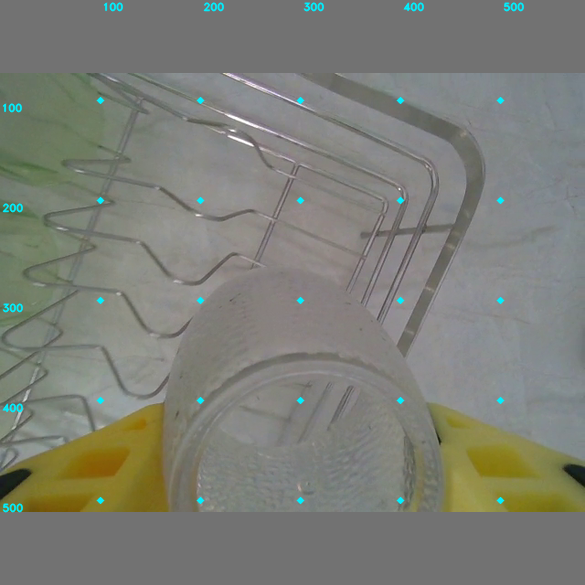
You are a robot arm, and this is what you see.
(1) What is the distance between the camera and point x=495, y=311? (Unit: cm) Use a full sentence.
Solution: The camera sees point x=495, y=311 at a depth of 25.9 cm.
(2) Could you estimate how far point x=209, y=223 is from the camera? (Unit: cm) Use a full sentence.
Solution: The camera sees point x=209, y=223 at a depth of 25.7 cm.
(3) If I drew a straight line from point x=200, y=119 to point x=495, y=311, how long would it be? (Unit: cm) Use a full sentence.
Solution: The real-world distance between point x=200, y=119 and point x=495, y=311 is approximately 25.2 cm.
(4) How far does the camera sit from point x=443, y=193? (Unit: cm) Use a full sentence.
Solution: Point x=443, y=193 is at a depth of 25.4 cm.
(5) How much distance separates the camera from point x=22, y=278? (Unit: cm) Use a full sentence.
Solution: In camera coordinates, point x=22, y=278 has a depth of 26.1 cm.
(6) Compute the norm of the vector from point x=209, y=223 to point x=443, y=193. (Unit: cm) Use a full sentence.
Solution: The direct distance between point x=209, y=223 and point x=443, y=193 works out to 16.8 cm.
